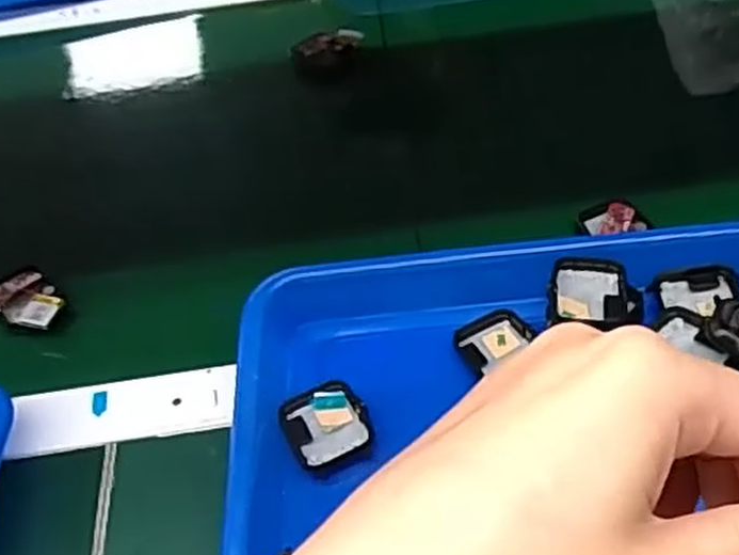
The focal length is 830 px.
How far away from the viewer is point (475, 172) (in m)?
1.410

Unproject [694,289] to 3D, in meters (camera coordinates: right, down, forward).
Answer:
(0.169, 0.006, 0.419)

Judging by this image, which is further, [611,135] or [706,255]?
[611,135]

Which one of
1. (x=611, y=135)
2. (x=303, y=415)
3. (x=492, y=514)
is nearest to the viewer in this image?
(x=492, y=514)

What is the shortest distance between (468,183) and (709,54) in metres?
0.596

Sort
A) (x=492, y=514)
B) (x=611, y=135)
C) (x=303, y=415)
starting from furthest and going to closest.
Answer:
(x=611, y=135) > (x=303, y=415) > (x=492, y=514)

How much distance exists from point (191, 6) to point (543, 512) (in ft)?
2.266

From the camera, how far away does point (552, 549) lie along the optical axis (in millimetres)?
150

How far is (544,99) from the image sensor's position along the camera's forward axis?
1.470 m

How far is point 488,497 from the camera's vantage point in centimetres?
15.5

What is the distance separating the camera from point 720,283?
41.8 cm

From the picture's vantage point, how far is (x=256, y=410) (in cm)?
38.5

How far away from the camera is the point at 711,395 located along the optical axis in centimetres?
16.8

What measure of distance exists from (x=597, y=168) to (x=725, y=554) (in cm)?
148.3

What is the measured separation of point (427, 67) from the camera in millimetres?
1287

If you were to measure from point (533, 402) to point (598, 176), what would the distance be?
4.886 ft

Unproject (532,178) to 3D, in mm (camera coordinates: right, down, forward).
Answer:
(299, -176, 1514)

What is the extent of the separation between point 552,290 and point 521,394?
0.792 ft

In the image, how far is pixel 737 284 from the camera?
412mm

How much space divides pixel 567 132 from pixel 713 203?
0.430 metres

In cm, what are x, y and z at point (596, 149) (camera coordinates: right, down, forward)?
(43.0, -23.6, 156.4)
